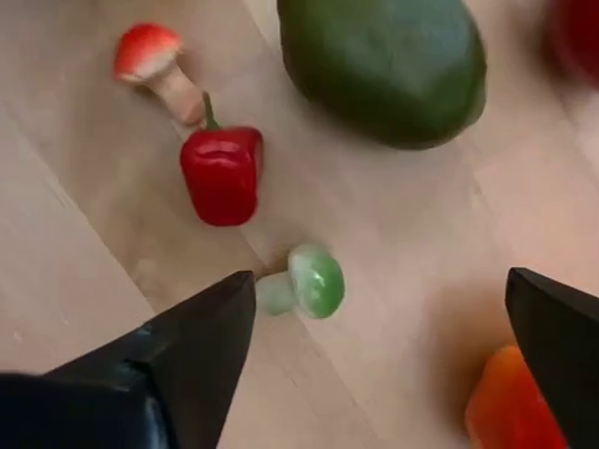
Once the picture is rotated 180 degrees, which would have the smaller top-origin y pixel value, the small red pepper at (222, 150) or the green fruit at (383, 56)? -> The small red pepper.
Would a line sliding down from the top of the photo reach the green fruit at (383, 56) before the small red pepper at (222, 150)? -> Yes.
Suppose an object were set at the exact midpoint of the small red pepper at (222, 150) and the green fruit at (383, 56). Would it show up right of the small red pepper at (222, 150) in the image? -> Yes.
Is pulling the small red pepper at (222, 150) to the right in the photo a way to move it away from the green fruit at (383, 56)? -> No.
